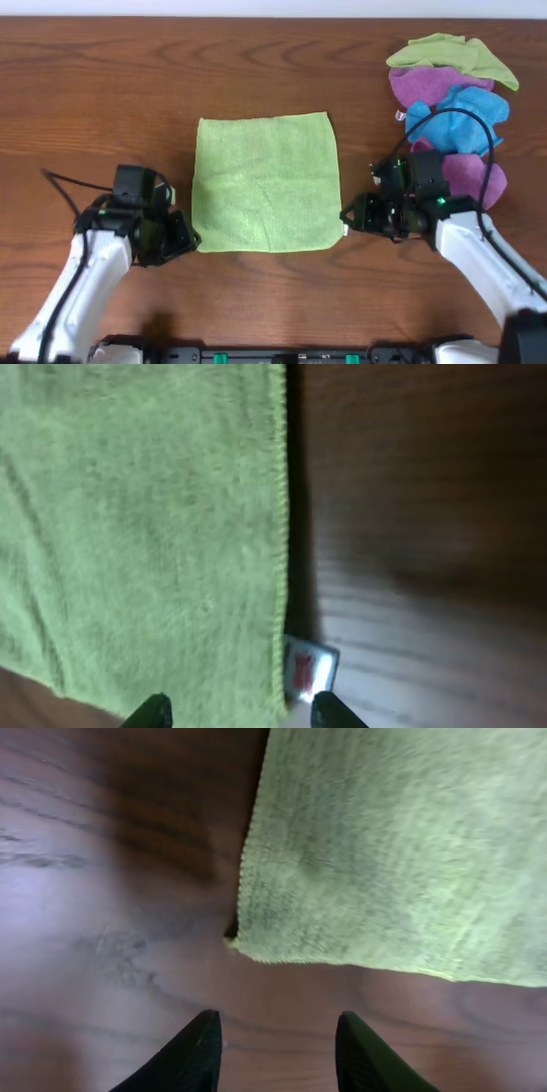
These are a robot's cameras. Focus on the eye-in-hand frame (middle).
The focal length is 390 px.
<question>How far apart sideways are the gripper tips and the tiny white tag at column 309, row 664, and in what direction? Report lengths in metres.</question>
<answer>right by 0.026</answer>
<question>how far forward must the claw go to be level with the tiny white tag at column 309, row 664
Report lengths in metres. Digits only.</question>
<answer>0.043</answer>
